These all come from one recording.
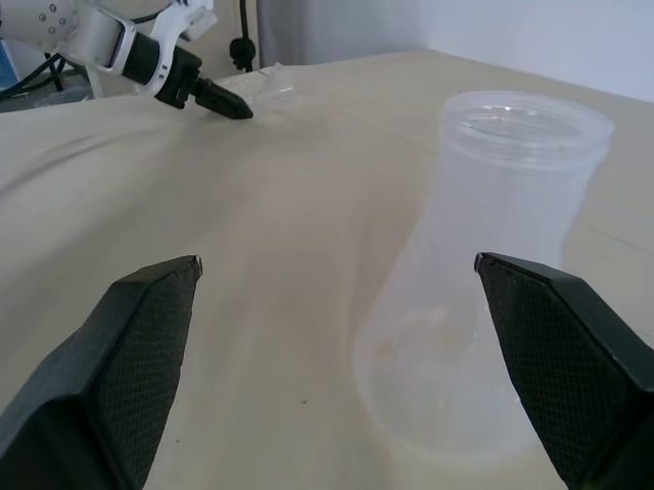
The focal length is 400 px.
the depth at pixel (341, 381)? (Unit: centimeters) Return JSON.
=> {"result_cm": 18.5}
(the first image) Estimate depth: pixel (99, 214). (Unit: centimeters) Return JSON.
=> {"result_cm": 30.6}
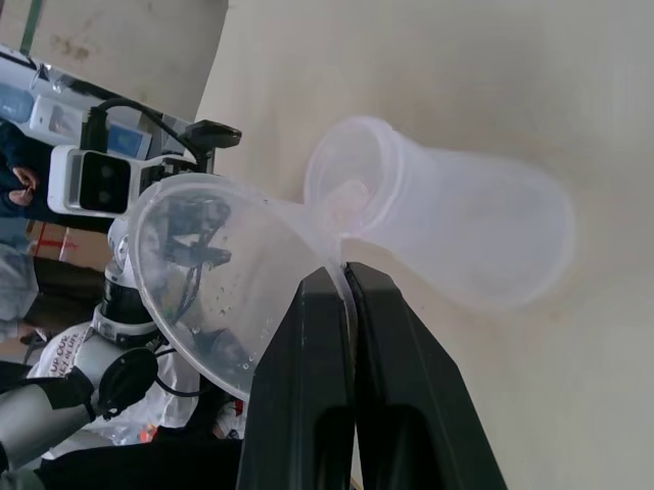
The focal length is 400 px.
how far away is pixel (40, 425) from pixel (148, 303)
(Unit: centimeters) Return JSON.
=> {"result_cm": 29.9}
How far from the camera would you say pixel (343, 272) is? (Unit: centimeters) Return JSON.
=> {"result_cm": 9.2}
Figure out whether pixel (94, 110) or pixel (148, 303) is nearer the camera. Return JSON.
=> {"result": "pixel (148, 303)"}
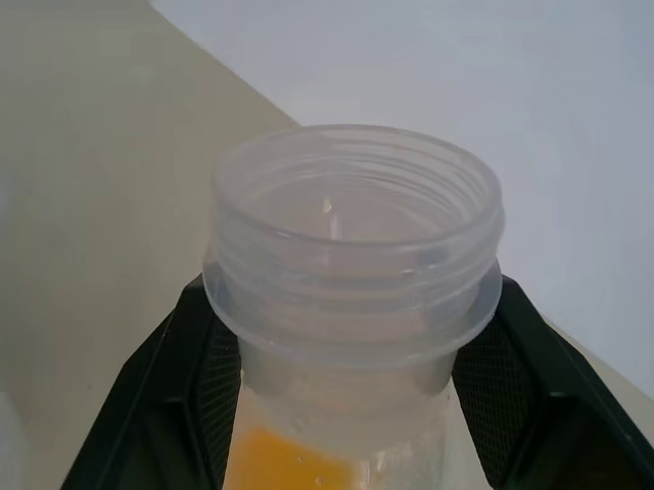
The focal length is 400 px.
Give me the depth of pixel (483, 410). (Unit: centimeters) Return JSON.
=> {"result_cm": 7.1}
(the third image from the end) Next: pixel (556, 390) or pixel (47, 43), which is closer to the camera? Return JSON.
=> {"result": "pixel (556, 390)"}
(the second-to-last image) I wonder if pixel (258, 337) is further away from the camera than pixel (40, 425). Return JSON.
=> {"result": false}
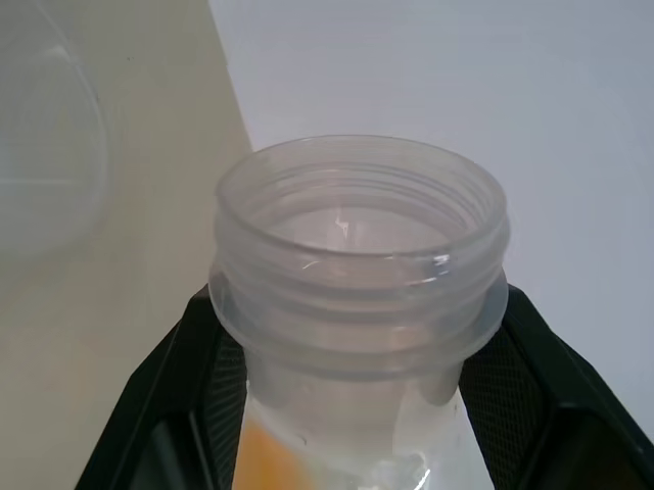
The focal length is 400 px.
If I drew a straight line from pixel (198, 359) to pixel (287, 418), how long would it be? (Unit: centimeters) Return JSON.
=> {"result_cm": 3.0}
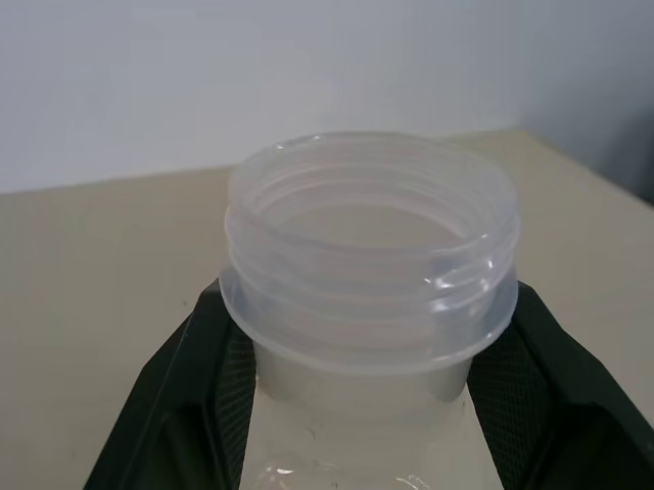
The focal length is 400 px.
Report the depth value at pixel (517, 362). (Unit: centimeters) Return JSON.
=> {"result_cm": 6.6}
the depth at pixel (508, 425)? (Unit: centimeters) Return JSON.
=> {"result_cm": 6.9}
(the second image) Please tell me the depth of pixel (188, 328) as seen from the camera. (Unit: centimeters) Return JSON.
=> {"result_cm": 14.0}
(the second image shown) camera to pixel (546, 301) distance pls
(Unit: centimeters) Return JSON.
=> {"result_cm": 20.1}
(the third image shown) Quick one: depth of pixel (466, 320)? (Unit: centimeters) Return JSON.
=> {"result_cm": 6.8}
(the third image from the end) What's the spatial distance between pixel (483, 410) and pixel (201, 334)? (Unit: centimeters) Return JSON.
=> {"result_cm": 5.1}
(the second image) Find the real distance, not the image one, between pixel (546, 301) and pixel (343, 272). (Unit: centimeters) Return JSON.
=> {"result_cm": 15.5}
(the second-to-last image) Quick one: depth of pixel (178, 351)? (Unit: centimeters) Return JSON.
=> {"result_cm": 6.4}
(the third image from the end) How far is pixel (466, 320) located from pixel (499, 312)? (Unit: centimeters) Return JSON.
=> {"result_cm": 0.6}
